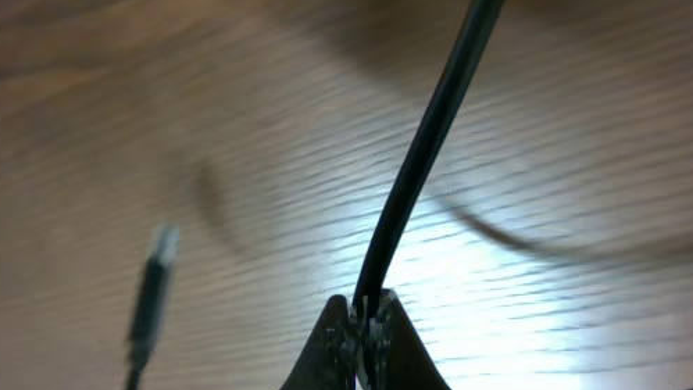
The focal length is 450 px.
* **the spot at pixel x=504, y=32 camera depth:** 137mm.
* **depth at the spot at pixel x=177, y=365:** 213mm.
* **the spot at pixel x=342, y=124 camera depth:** 158mm.
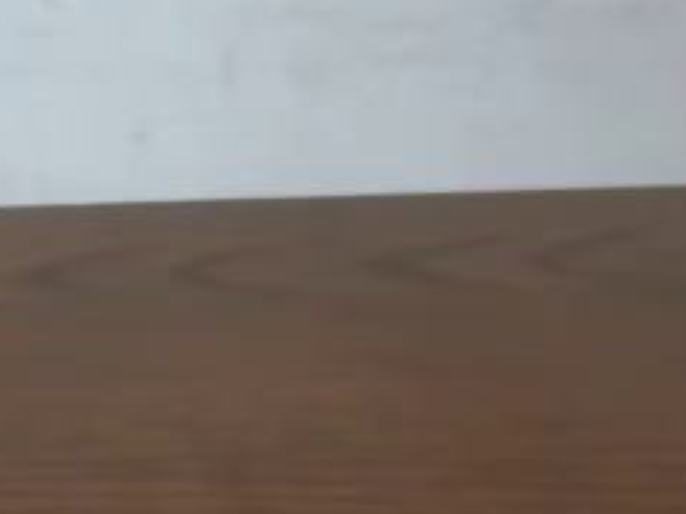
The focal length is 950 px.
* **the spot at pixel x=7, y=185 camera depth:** 579mm.
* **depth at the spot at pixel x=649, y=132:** 666mm.
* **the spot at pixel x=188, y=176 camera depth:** 604mm.
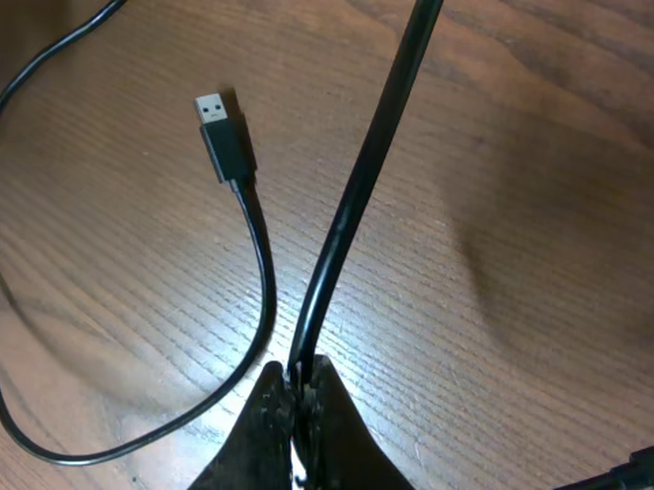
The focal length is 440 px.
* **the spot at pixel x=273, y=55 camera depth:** 196mm.
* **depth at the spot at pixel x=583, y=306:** 172mm.
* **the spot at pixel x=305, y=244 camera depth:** 196mm.
